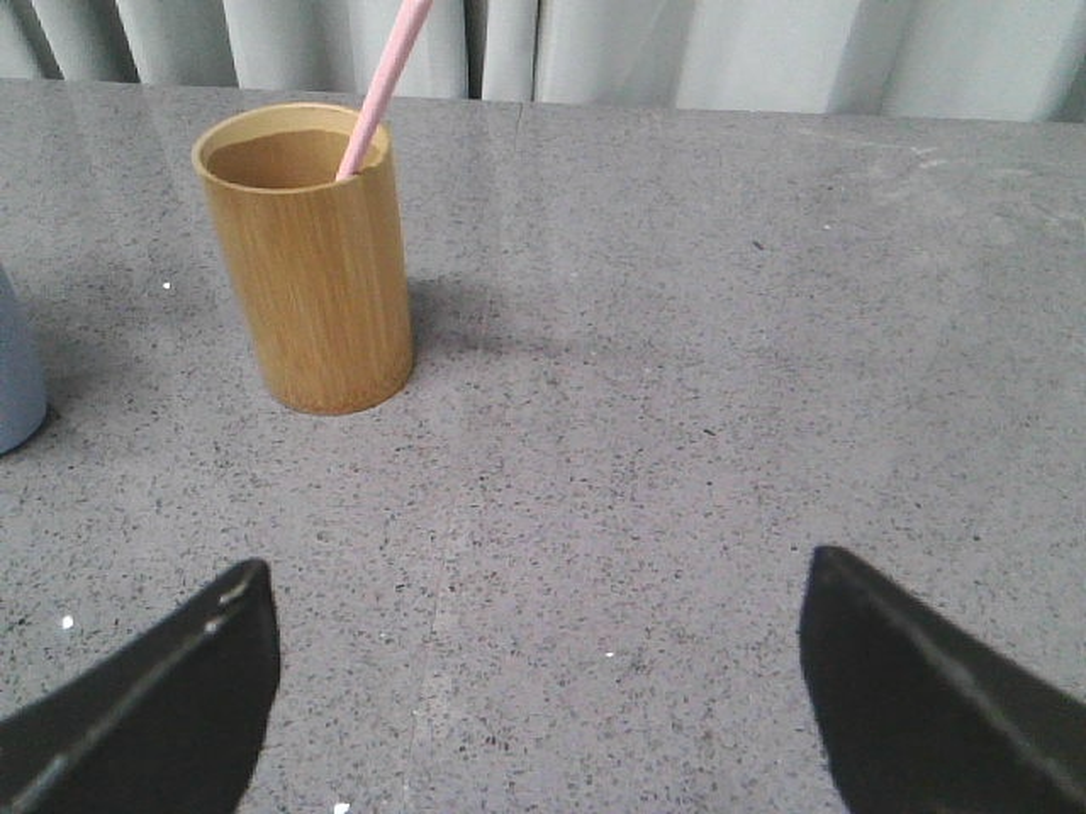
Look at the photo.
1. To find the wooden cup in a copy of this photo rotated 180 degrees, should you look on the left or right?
right
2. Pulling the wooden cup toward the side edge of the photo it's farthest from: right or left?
right
